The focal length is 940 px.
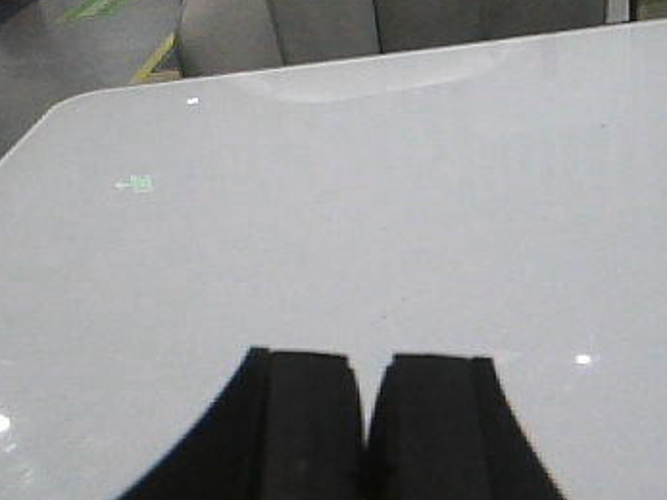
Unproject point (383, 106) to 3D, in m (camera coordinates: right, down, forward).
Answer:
(0.041, -0.118, 0.772)

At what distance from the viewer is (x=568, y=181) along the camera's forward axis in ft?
1.920

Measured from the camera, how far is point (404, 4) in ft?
3.700

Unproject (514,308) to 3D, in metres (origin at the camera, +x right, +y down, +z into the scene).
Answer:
(0.090, 0.029, 0.467)

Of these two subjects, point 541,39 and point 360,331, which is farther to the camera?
point 541,39

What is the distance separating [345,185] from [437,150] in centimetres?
7.7

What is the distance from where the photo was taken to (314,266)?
0.541 metres

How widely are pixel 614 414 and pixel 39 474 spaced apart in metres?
0.244

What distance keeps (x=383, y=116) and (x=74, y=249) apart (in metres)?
0.267

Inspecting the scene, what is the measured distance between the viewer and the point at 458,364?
11.3 centimetres

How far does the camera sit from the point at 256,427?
98mm

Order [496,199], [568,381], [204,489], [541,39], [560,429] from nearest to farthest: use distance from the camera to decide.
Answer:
[204,489]
[560,429]
[568,381]
[496,199]
[541,39]

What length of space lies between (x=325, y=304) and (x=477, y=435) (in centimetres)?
40.5

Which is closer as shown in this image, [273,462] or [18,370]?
[273,462]

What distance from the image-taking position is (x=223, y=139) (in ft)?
2.502

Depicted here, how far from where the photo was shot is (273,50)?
110.1 cm

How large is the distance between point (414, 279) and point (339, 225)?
91 millimetres

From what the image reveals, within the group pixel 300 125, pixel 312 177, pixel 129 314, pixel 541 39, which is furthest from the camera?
pixel 541 39

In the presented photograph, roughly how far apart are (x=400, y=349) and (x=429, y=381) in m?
0.346

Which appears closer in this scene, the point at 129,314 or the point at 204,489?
the point at 204,489

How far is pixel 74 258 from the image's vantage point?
23.85 inches

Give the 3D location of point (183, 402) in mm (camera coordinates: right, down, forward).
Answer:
(-69, 71, 444)

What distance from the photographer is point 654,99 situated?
2.254ft
